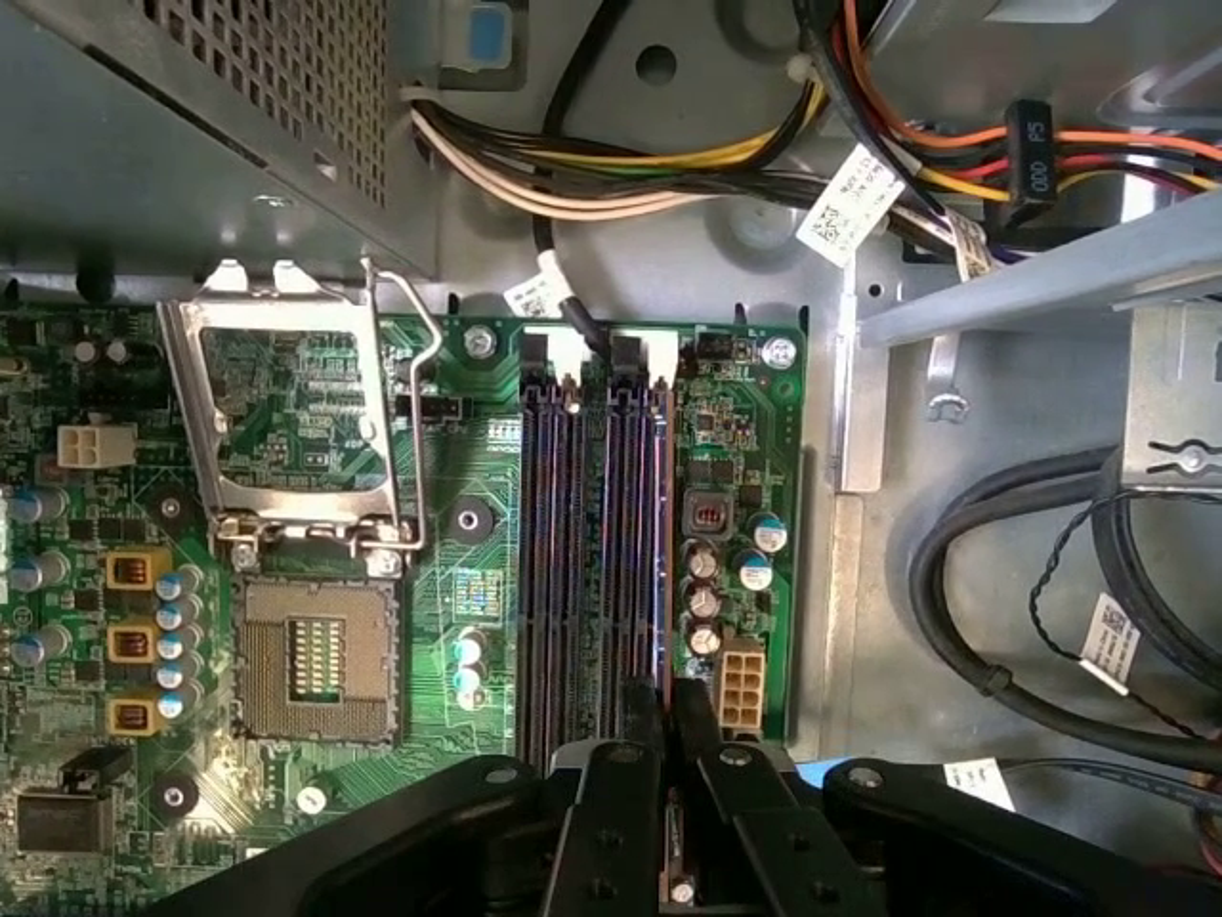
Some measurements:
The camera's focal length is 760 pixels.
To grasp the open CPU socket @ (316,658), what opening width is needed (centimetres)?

4.0 cm

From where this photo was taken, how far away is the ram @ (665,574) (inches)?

7.0 in

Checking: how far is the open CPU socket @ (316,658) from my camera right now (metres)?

0.189 m

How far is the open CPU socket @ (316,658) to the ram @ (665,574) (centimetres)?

9.1 cm

